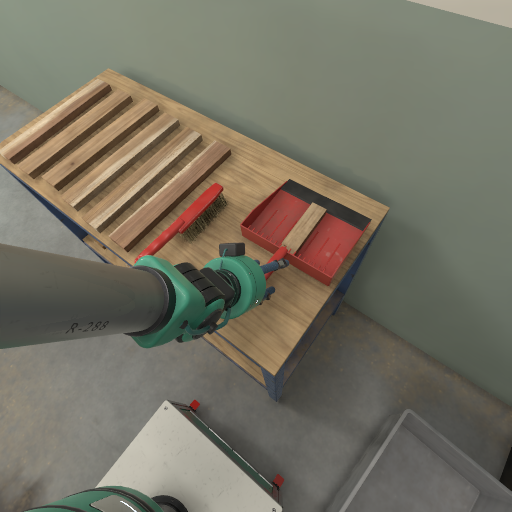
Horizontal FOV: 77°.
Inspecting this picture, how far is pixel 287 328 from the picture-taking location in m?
0.683

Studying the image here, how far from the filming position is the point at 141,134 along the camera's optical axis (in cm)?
95.9

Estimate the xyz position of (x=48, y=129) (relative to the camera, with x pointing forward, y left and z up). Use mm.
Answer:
(996, 642, 392)

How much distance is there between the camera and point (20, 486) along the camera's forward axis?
126.2 centimetres

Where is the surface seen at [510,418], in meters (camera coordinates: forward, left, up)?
(1.267, -1.003, -0.640)

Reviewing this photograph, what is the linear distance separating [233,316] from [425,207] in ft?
1.939

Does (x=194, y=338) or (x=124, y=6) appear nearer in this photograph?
(x=194, y=338)

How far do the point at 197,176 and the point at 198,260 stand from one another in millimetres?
245

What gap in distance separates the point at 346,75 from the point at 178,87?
2.075 ft

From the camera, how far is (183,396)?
1.379 meters

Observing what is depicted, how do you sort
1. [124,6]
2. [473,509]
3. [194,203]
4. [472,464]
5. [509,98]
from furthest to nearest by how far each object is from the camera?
[473,509] → [472,464] → [124,6] → [194,203] → [509,98]

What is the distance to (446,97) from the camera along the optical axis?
587 mm

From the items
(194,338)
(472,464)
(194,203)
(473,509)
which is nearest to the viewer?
(194,338)

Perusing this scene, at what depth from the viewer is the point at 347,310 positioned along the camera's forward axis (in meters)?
1.511

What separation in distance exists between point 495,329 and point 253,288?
909 millimetres

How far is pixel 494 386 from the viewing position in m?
1.250

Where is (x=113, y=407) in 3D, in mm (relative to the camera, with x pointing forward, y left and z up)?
(1376, 609, -648)

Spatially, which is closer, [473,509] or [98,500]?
[98,500]

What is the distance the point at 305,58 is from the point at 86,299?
71.2 cm

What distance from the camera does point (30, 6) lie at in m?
1.296

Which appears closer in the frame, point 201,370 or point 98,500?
point 98,500

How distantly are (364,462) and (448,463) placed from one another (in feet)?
1.109

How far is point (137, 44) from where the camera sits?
3.423 ft
